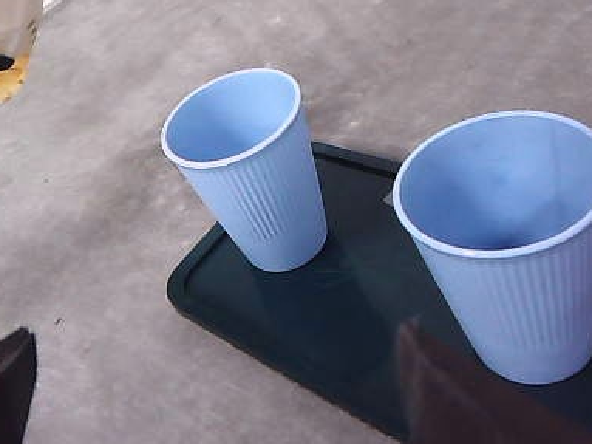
1. What advance is still needed to bring the fingertips level with the tray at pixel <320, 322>? I need it in mm. No need to be exact. Tell me briefly.
About 223 mm, forward only.
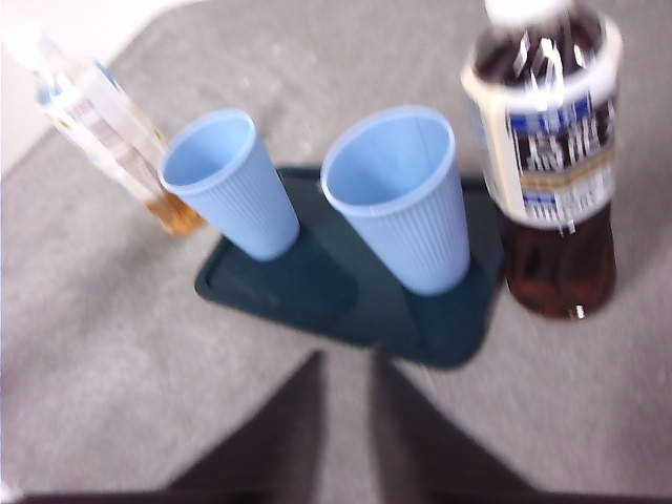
2. What advance is still needed to bring the fingertips level with the bottle at pixel <80, 97>? I need it in mm. No need to be exact. Tell me briefly.
About 260 mm, forward only.
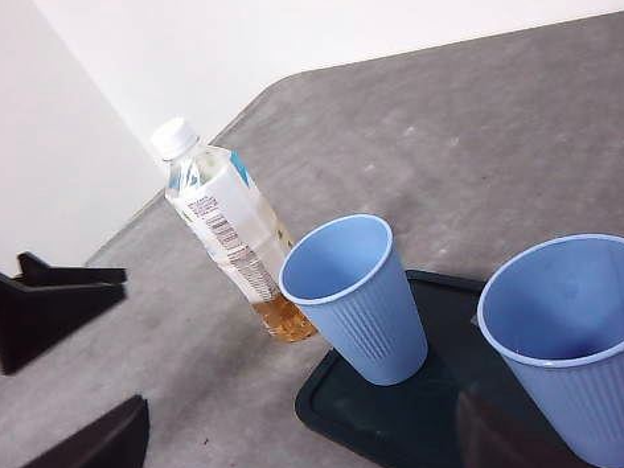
3. What advance is still needed to bring the fingertips level with the bottle at pixel <213, 192>? I need it in mm. No need to be exact. Tell me briefly.
About 293 mm, forward only.
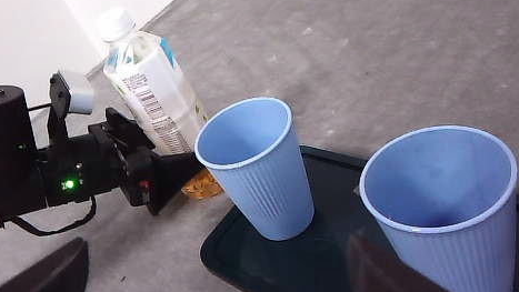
4. What advance is still needed to bring the fingertips level with the bottle at pixel <142, 68>? I need it in mm. No need to be exact. Tell me briefly.
About 295 mm, forward only.
